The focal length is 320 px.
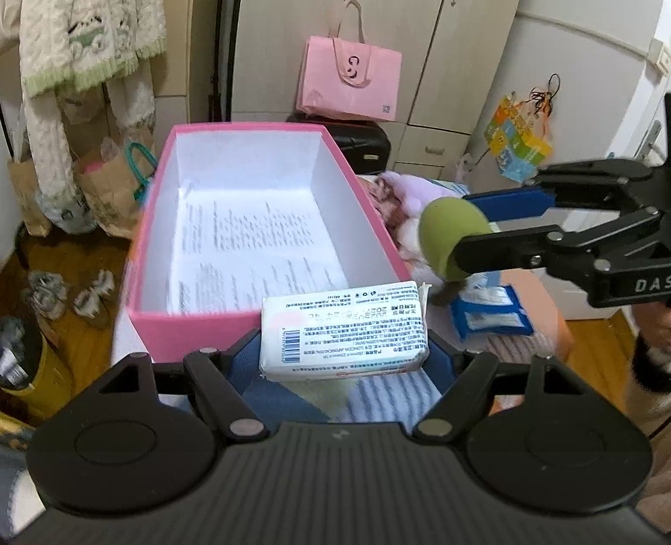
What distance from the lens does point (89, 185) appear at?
77.1 centimetres

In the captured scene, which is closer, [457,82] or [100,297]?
[100,297]

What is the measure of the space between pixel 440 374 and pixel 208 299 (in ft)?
0.844

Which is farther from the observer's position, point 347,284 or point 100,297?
point 100,297

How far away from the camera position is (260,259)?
1.191 feet

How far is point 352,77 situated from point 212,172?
0.704 meters

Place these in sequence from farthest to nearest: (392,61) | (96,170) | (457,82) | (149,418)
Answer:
(457,82) → (392,61) → (96,170) → (149,418)

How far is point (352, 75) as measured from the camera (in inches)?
34.21

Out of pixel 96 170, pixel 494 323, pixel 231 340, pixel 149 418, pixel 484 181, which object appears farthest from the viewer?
pixel 484 181

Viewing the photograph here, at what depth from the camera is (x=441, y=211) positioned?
0.520 feet

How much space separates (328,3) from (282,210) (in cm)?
82.3

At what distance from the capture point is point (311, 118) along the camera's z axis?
96.1cm

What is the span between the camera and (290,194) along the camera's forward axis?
0.454 m

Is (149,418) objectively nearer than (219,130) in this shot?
Yes

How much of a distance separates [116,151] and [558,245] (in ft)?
3.772

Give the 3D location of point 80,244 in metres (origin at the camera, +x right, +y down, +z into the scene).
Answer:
(-1.076, -0.102, 1.030)

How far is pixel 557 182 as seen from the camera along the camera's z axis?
0.501 feet

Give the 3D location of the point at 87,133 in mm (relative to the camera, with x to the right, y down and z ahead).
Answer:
(-987, -535, 896)

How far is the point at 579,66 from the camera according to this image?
2.064 ft

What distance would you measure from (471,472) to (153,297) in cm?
25.0

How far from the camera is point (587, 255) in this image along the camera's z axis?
10.1 cm

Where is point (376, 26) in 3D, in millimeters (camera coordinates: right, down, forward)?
(134, -817, 831)

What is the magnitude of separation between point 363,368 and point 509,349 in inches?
11.60
